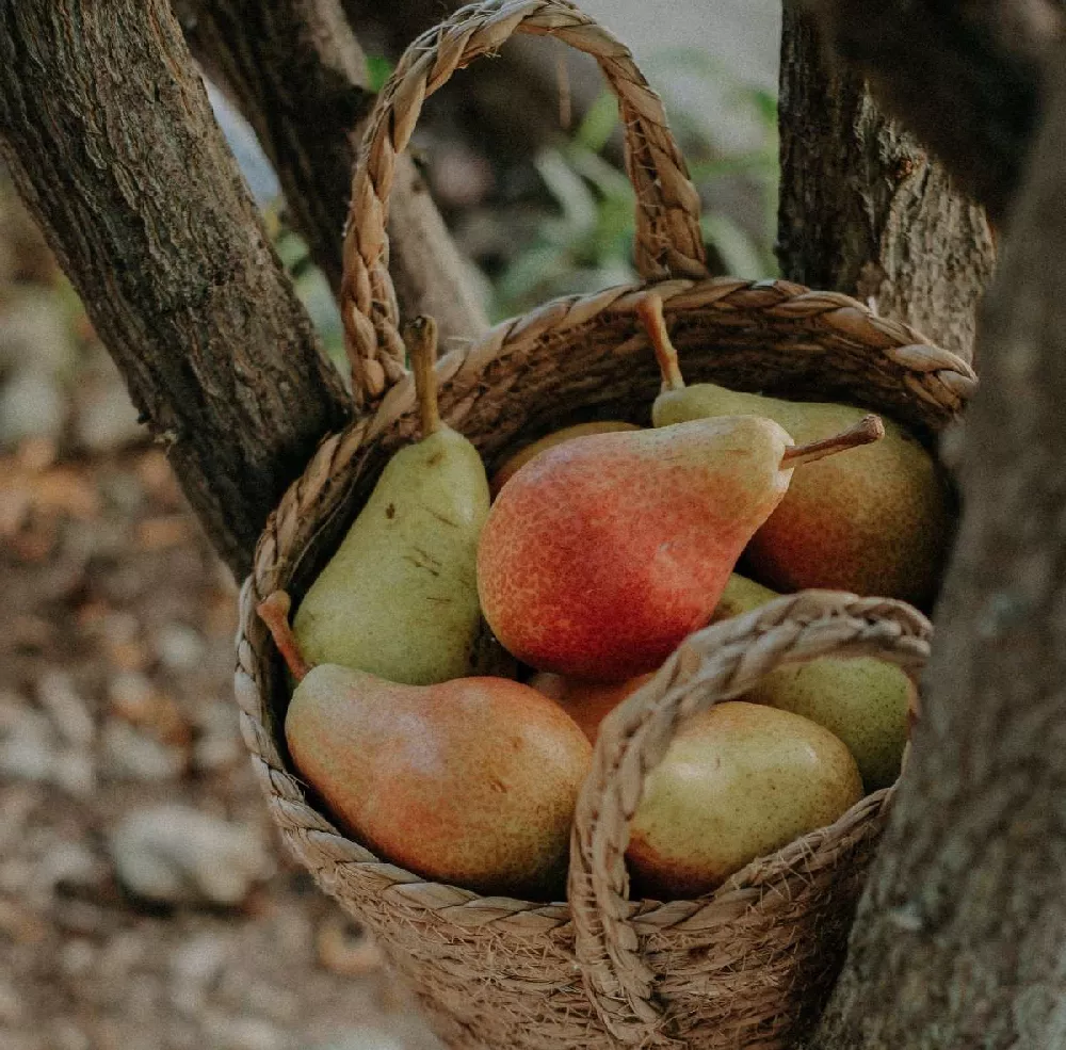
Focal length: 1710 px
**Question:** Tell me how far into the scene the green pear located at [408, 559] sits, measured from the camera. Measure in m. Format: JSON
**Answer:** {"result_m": 0.526}

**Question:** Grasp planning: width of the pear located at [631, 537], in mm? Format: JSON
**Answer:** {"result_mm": 63}

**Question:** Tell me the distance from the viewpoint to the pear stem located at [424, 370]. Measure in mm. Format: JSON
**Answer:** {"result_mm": 531}

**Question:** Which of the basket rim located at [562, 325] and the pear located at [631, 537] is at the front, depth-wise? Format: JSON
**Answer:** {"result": "pear"}

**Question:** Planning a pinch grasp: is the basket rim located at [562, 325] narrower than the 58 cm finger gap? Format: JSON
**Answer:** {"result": true}

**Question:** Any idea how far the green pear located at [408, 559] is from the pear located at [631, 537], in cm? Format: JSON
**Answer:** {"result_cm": 8.4}

